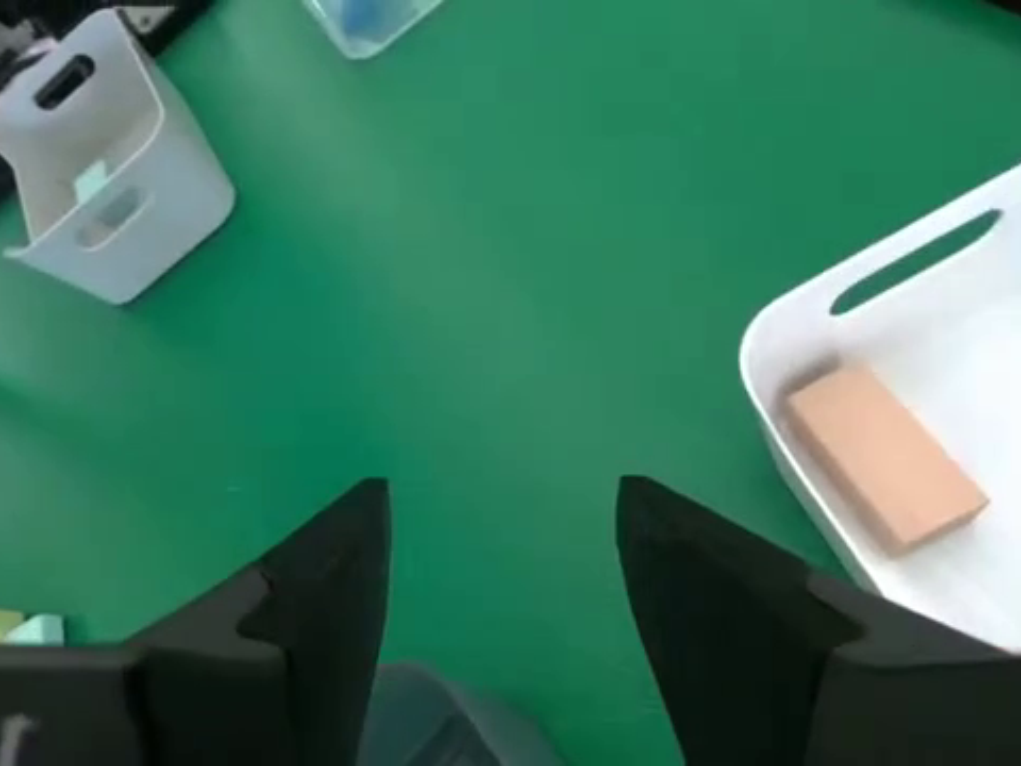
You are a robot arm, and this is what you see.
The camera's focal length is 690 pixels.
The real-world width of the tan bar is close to 33 millimetres.
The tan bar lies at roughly 229 millimetres from the camera.
